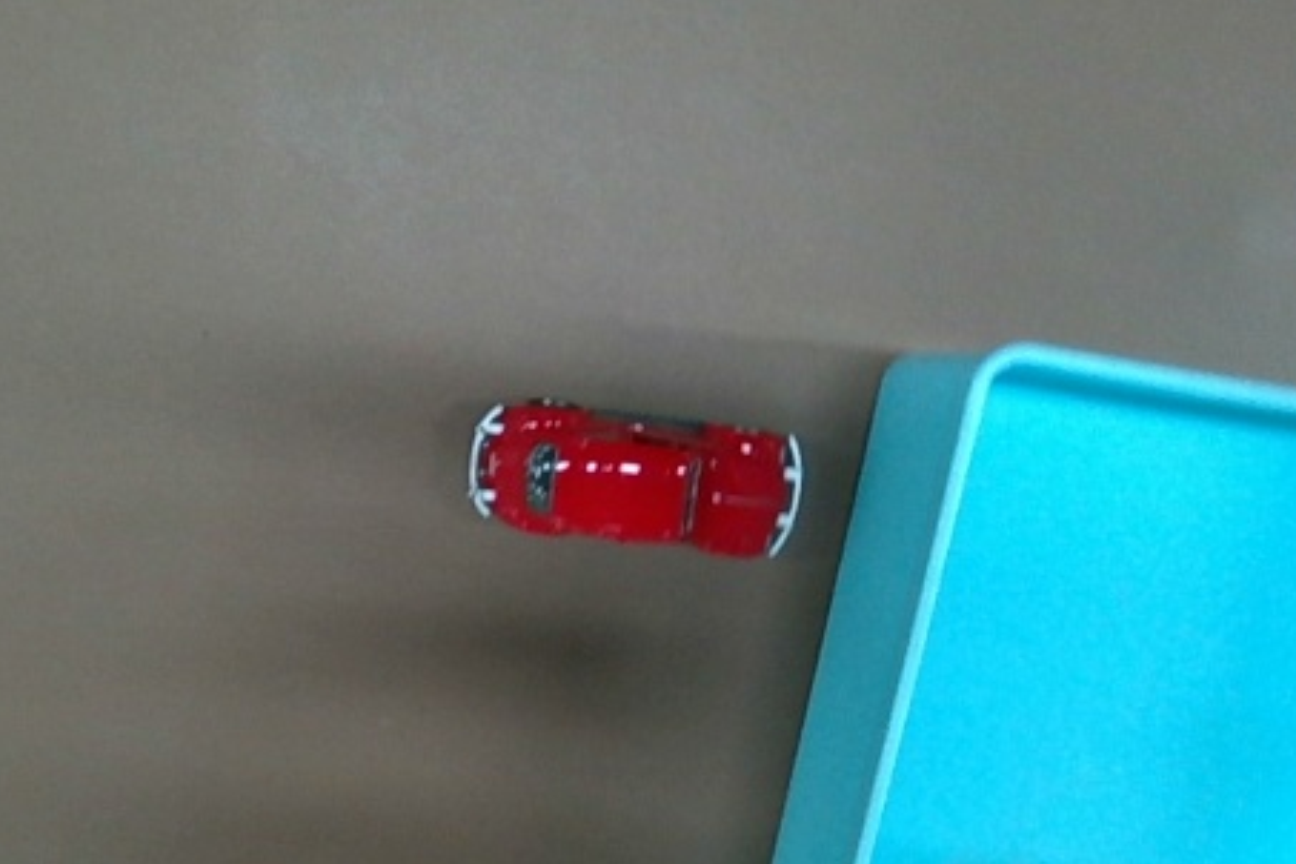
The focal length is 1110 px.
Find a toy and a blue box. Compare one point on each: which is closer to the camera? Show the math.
Toy: at (556, 470), depth ≈ 37.1 cm
Blue box: at (1108, 813), depth ≈ 43.5 cm
Compare the depths: 37.1 < 43.5
Answer: toy
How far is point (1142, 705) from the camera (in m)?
0.425
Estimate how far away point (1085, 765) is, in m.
0.430
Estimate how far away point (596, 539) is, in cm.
41.4
